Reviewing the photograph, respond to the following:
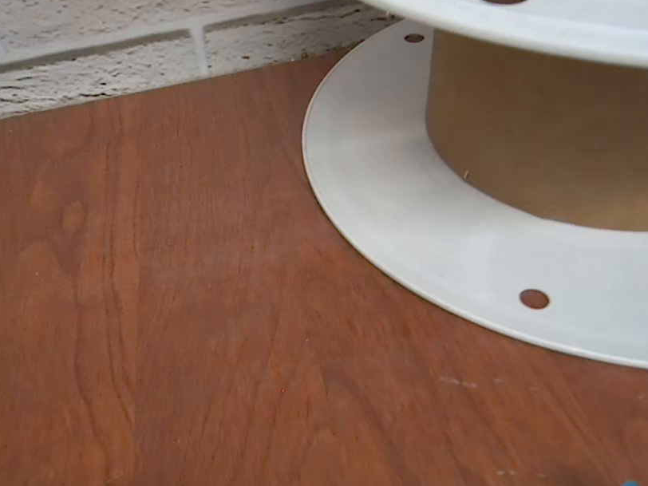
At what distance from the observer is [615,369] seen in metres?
0.201

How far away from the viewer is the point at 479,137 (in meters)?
0.254

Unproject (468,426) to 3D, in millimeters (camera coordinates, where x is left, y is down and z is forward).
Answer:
(-49, 60, 186)

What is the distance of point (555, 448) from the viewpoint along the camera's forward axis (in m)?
0.180

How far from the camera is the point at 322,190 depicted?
27.5cm

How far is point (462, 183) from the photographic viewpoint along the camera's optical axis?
27.1 centimetres

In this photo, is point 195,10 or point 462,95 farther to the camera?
point 195,10

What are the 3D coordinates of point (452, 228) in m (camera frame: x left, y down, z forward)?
(-0.055, -0.004, 0.250)

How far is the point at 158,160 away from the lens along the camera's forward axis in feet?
1.009

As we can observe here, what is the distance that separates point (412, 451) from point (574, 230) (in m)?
0.122

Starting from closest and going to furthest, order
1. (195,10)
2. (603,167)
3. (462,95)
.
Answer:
1. (603,167)
2. (462,95)
3. (195,10)

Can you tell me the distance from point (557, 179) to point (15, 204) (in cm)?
27.1

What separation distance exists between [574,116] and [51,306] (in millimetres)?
228

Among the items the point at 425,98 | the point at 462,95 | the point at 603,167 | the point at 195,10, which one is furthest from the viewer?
the point at 195,10

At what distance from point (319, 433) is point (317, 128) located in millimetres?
174

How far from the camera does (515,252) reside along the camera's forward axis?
0.238 m

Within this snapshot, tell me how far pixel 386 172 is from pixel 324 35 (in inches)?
6.45

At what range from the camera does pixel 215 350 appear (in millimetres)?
212

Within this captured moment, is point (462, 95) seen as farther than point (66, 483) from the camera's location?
Yes

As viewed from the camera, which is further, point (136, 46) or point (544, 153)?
point (136, 46)

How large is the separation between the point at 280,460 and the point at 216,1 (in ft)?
0.985

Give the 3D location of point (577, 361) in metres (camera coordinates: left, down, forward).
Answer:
(-0.091, 0.042, 0.203)

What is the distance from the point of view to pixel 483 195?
264 mm
